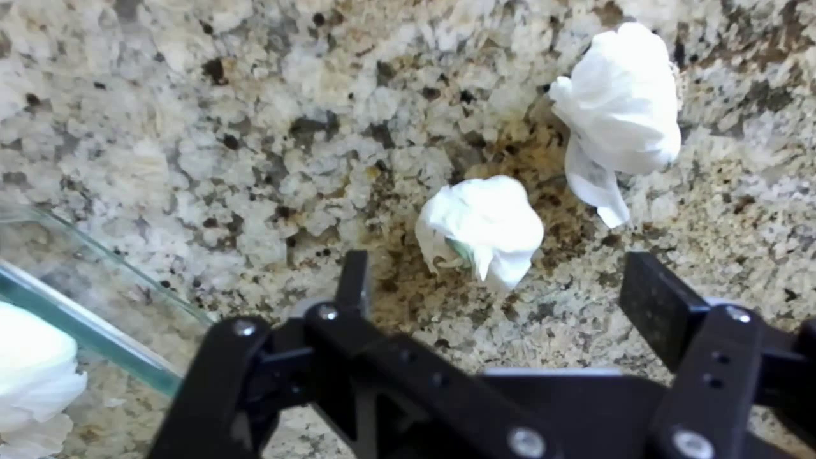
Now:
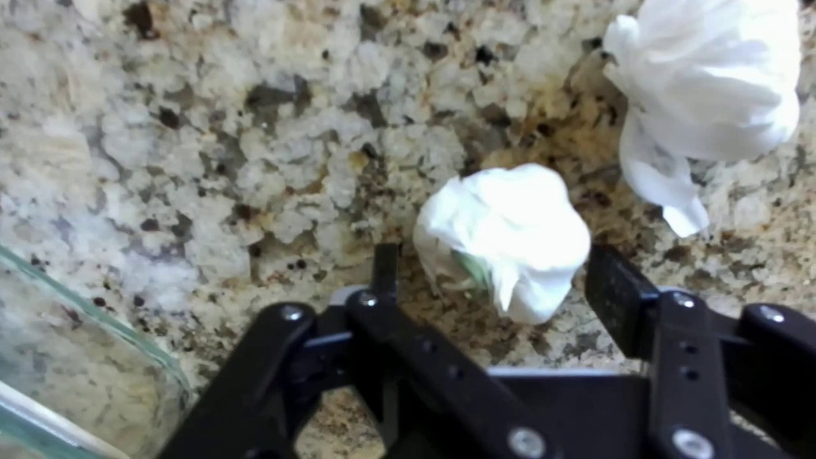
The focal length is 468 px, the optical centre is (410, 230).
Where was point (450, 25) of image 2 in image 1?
[442, 75]
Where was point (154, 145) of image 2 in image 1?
[218, 161]
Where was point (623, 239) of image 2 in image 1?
[570, 230]
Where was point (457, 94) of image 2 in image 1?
[447, 124]
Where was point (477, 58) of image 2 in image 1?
[461, 99]
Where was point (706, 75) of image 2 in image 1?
[614, 119]
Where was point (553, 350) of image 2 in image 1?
[520, 317]
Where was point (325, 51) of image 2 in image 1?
[350, 93]
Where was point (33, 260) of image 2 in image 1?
[115, 251]
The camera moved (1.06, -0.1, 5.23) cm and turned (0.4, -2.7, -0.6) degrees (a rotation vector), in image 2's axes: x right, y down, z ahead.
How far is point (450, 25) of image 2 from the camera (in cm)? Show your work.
Same point in image 1: (442, 75)
Lens distortion: small
Corrected for the turn = (442, 75) rotated by (-0.4, 2.7, 0.6) degrees = (466, 78)
Disparity in y = 78 - 25 = 53 px
Pixels from centre = 78 - 230 = -152 px
Depth = (focal length * move down - pixels from centre * move ahead) / disparity = (468 * (-0.1) - (-152) * 5.23) / 53 = (-46.8 - (-794.96)) / 53 = 748.16 / 53 = 14.1 cm
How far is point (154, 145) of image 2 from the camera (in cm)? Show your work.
Same point in image 1: (218, 161)
Lens distortion: small
Corrected for the turn = (218, 161) rotated by (-0.4, 2.7, 0.6) degrees = (244, 164)
Disparity in x = 244 - 154 = 90 px
Pixels from centre = 244 - 410 = -166 px
Depth = (focal length * move right - pixels from centre * move ahead) / disparity = (468 * 1.06 - (-166) * 5.23) / 90 = (496.08 - (-868.18)) / 90 = 1364.26 / 90 = 15.2 cm
